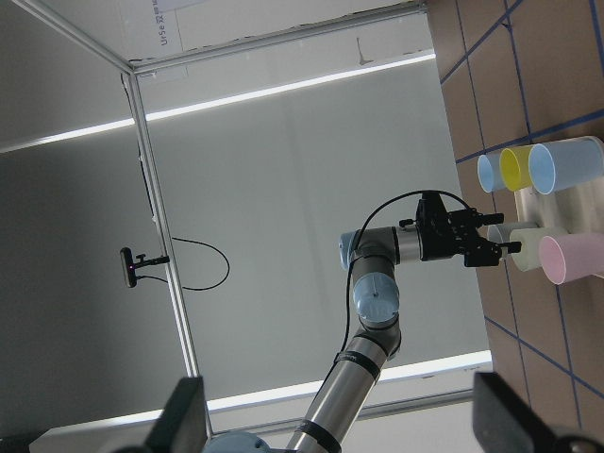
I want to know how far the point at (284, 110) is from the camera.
88.2 inches.

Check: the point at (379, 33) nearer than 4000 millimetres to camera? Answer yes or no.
Yes.

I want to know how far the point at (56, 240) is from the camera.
95.0 inches.

